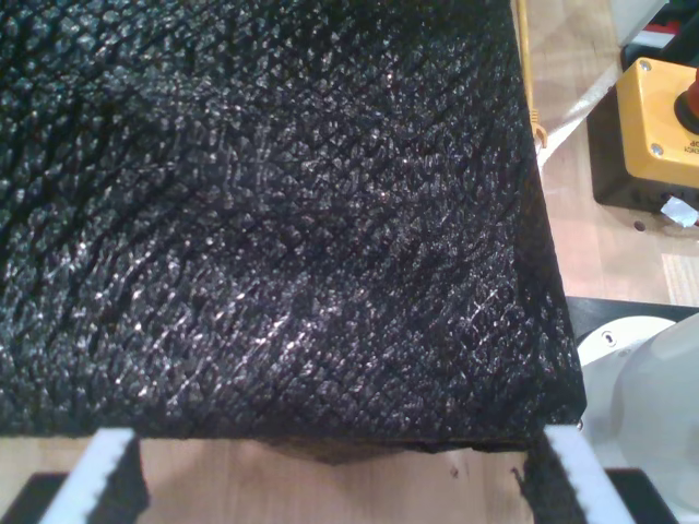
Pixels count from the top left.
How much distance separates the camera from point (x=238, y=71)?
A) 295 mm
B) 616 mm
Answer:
A
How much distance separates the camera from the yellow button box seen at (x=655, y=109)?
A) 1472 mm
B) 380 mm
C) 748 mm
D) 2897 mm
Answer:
B
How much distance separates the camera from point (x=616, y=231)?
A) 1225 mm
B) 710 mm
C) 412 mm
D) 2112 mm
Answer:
C
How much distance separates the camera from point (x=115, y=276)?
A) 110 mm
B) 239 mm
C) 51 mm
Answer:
B
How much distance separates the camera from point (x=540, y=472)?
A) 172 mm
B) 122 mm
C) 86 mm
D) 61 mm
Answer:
B
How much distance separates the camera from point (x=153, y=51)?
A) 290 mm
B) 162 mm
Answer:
A
